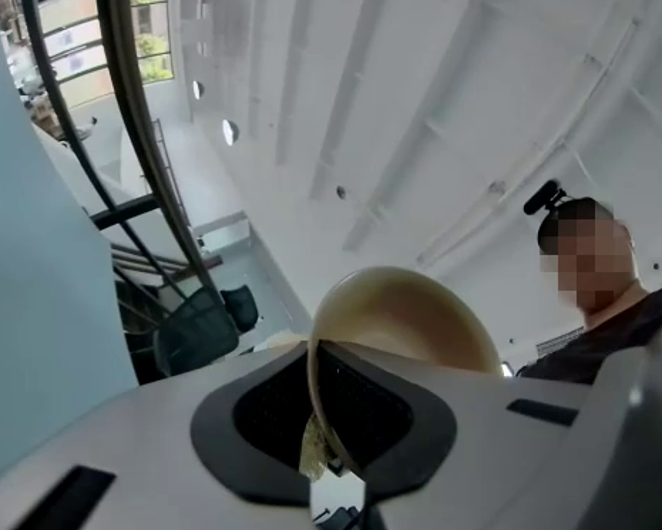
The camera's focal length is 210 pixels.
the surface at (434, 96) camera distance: 190 centimetres
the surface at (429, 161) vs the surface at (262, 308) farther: the surface at (262, 308)
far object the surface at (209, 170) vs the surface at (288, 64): the surface at (209, 170)
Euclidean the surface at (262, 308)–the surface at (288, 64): 546 centimetres
